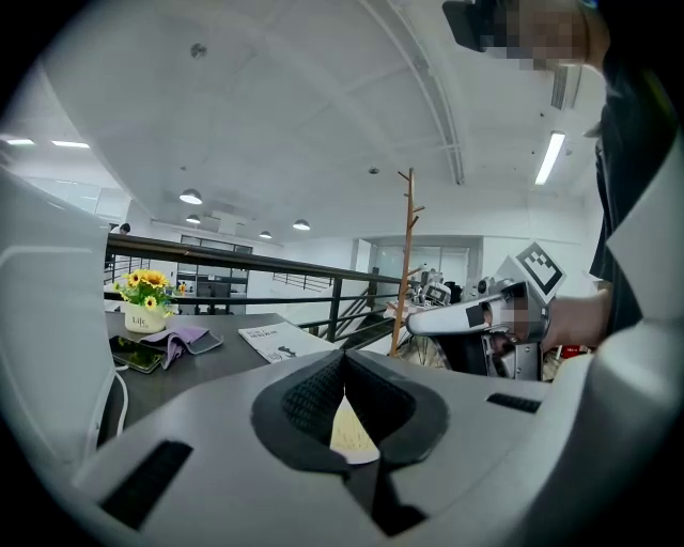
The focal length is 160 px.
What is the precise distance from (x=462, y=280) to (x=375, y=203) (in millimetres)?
3423

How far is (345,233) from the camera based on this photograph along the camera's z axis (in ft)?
15.838

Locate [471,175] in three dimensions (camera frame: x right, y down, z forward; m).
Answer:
(2.888, -2.183, 2.689)

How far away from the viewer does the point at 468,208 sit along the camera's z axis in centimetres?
292.3

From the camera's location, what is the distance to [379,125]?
2166 mm

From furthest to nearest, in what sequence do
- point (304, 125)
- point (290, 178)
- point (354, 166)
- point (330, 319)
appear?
point (290, 178) > point (354, 166) > point (304, 125) > point (330, 319)

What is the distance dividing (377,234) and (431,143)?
2.456m

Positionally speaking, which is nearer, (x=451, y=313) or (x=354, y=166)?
(x=451, y=313)

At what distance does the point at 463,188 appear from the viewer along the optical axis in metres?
2.966

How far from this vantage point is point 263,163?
132.42 inches

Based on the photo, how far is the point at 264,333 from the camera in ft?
1.531

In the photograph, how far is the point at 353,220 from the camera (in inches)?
182.83

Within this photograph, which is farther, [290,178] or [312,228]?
[312,228]

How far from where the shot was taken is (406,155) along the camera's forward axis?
2.772 meters

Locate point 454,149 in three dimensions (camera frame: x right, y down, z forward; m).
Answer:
(1.994, -2.207, 2.083)

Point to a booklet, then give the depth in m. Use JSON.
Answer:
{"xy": [284, 342], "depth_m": 0.438}

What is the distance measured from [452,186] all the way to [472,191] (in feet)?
1.612

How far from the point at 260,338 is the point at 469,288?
5.041 m

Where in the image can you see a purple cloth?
(176, 340)
